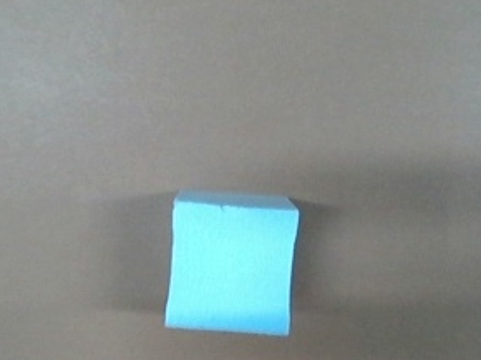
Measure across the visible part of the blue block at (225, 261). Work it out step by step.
Physical size ≈ 5.6 cm
Opposite edges: (173, 258), (290, 266)
Size in pixels = √((290 - 173)² + (266 - 258)²) = 117 px
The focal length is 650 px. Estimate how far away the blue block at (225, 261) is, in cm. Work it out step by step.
Depth = focal length × physical size / size in pixels = 650 × 5.6 / 117 = 31.1 cm
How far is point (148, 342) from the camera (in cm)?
36.9
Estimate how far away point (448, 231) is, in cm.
35.7
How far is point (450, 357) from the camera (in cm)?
36.7
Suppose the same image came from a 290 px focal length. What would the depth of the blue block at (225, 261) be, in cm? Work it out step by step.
Depth = focal length × physical size / size in pixels = 290 × 5.6 / 117 = 13.9 cm
